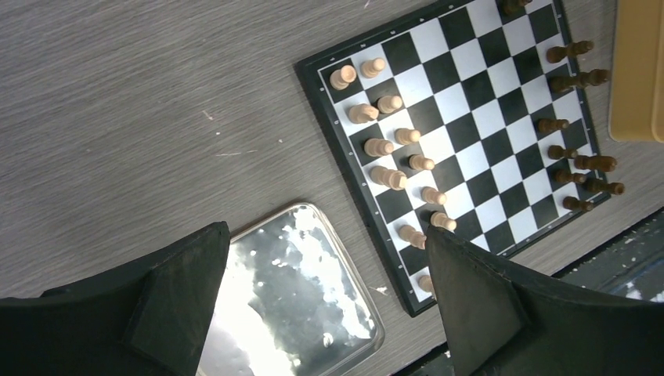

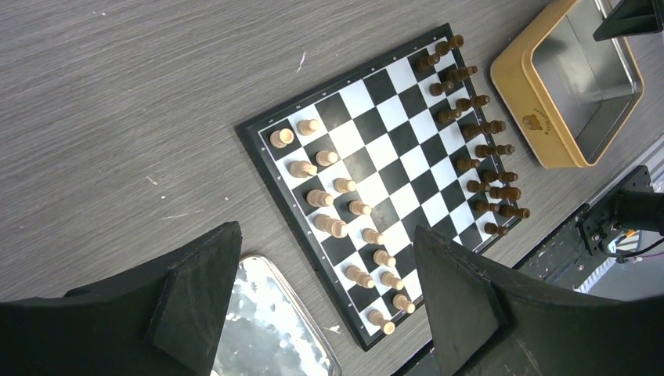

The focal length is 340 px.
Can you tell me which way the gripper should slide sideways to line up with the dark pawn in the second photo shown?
Right.

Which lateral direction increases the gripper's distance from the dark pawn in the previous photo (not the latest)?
Left.

